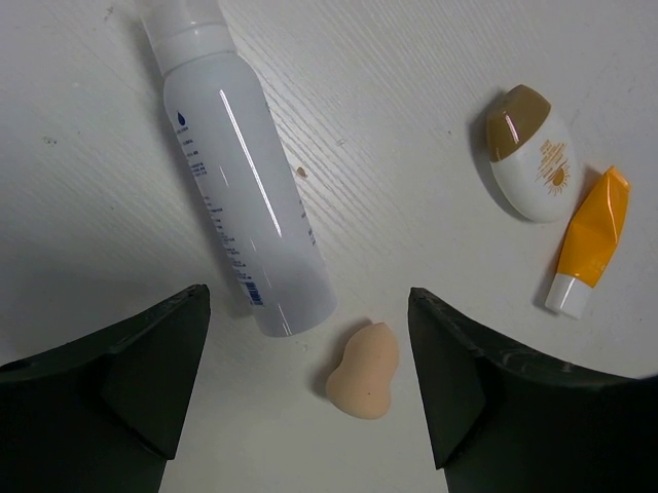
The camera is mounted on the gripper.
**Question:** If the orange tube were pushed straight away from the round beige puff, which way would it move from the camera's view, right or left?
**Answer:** right

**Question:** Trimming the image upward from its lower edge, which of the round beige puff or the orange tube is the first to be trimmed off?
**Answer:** the round beige puff

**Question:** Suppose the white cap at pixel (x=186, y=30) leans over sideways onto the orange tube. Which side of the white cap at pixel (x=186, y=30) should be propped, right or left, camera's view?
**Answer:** right

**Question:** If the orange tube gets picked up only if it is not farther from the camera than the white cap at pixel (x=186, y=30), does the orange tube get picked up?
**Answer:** no

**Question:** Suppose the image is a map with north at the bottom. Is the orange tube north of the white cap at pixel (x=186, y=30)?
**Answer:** yes

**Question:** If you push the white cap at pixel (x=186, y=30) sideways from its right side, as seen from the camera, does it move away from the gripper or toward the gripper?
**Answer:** away from the gripper

